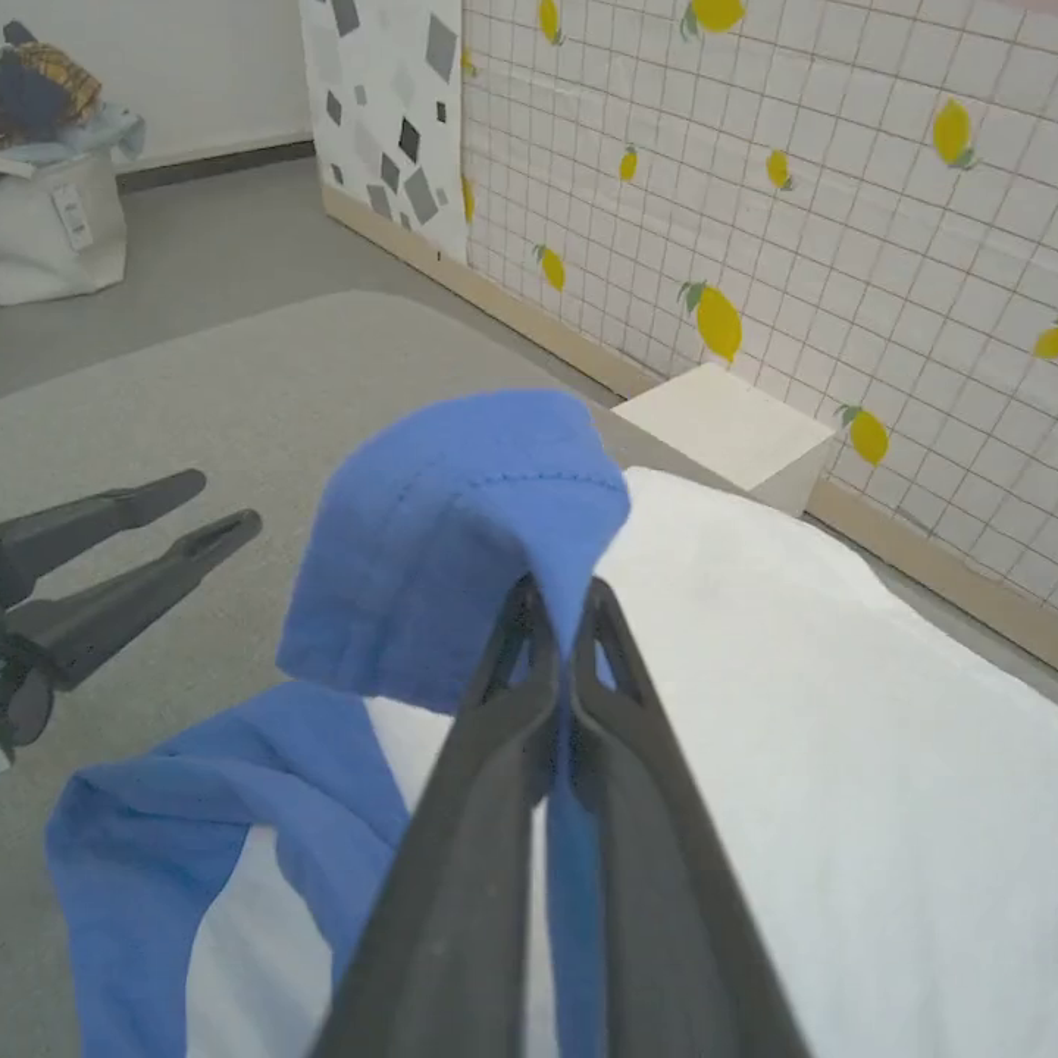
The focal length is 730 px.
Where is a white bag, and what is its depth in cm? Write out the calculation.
Pixel: (27, 232)
Opposite edges: (10, 166), (29, 300)
Span in the image = sqrt((29 - 10)**2 + (300 - 166)**2) = 135 px
Real span ~ 24.7 cm
Depth = focal length * real span / span in the image = 730 * 24.7 / 135 = 133.6 cm
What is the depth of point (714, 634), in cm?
38.9
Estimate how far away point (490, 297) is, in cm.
139.7
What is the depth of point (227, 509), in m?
0.437
